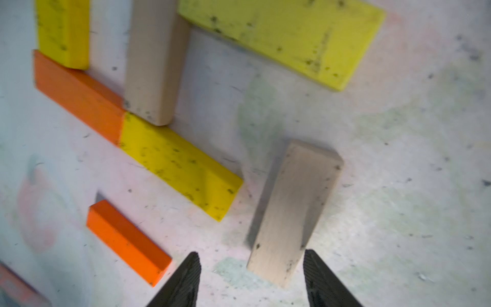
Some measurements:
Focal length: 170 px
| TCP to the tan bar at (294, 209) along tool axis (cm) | 1.4 |
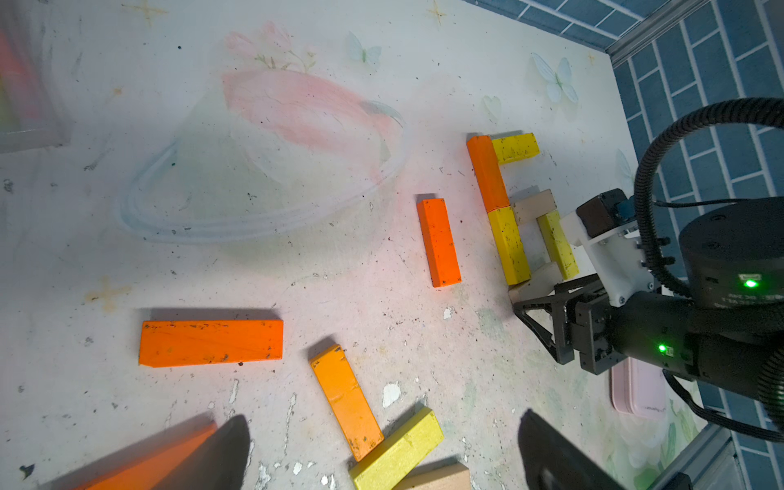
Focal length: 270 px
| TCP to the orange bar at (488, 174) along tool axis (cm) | 28.2 |
